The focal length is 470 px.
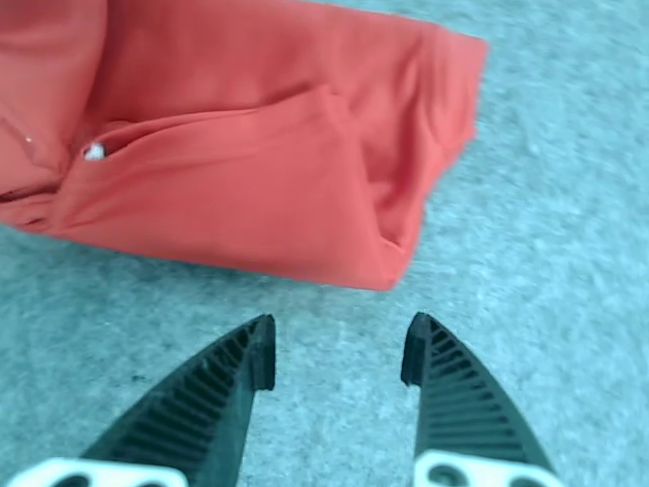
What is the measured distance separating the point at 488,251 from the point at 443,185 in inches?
1.40

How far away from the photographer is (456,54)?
19.9 cm

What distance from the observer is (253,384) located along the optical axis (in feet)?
0.376

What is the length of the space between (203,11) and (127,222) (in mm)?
96

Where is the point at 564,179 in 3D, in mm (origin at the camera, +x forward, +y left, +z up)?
(218, -111, 30)

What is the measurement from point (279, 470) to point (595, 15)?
263 millimetres

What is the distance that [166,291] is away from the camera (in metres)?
0.201

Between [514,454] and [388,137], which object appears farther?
[388,137]

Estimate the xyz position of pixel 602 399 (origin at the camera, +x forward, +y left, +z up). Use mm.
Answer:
(198, -116, -65)

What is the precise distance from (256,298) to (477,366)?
116 millimetres

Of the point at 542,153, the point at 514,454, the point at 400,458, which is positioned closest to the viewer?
the point at 514,454

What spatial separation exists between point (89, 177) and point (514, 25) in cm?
21.2

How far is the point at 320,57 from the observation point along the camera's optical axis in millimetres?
202

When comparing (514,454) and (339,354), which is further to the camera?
(339,354)

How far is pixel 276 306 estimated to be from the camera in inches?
7.92

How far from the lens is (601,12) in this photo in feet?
0.785

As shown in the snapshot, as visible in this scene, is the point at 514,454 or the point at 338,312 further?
the point at 338,312

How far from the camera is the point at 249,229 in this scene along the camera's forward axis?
0.571 feet

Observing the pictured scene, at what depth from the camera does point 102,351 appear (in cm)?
19.6

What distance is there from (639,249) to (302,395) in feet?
0.534

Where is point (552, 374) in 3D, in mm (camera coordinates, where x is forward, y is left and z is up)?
(200, -96, -55)

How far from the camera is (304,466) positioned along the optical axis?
190mm

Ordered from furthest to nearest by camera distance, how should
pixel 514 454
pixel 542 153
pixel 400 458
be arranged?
1. pixel 542 153
2. pixel 400 458
3. pixel 514 454
